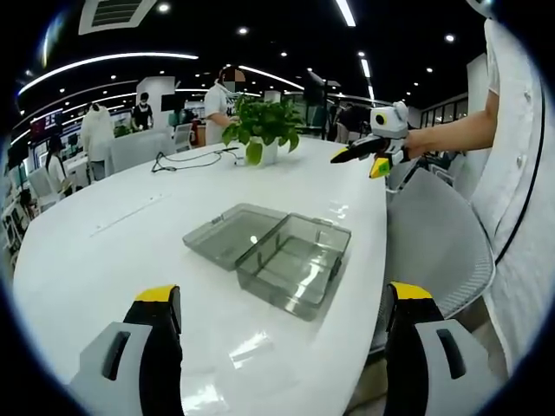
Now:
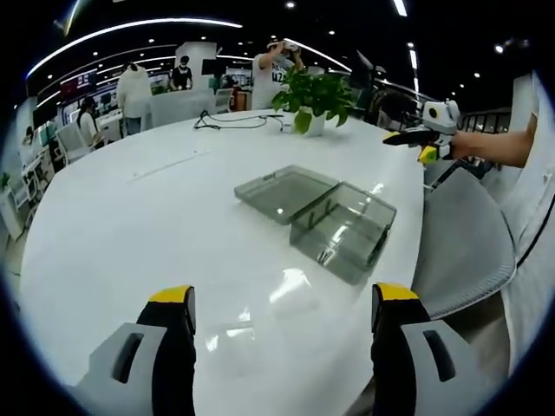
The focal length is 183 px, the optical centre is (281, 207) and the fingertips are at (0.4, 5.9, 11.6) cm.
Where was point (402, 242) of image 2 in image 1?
[364, 263]
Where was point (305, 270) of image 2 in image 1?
[259, 314]
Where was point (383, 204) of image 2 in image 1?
[336, 228]
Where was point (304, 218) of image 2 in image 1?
[249, 262]
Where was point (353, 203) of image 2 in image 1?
[305, 232]
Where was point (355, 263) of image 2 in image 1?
[310, 297]
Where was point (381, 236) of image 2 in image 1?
[335, 264]
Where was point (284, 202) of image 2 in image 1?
[232, 245]
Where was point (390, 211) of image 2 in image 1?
[344, 234]
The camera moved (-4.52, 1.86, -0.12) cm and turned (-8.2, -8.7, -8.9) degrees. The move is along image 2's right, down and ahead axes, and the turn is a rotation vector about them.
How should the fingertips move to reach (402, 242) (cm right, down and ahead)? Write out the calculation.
Same point in image 1: (364, 263)
Lens distortion: too large to triangulate
Estimated depth ≈ 27.3 cm
Right of the camera ≈ 21.9 cm
Down from the camera ≈ 6.3 cm
From the fingertips = (right, down, depth) - fingertips = (21.9, 6.3, 27.3) - (0.4, 5.9, 11.6) = (21.5, 0.4, 15.7) cm
Is that point where the fingertips would close? no
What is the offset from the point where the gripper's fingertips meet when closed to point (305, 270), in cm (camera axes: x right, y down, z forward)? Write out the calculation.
Same point in image 1: (259, 314)
Lens distortion: too large to triangulate
Estimated depth ≈ 21.7 cm
Right of the camera ≈ 3.0 cm
Down from the camera ≈ 7.9 cm
From the fingertips = (right, down, depth) - fingertips = (3.0, 7.9, 21.7) - (0.4, 5.9, 11.6) = (2.6, 2.0, 10.1) cm
Is that point where the fingertips would close? no
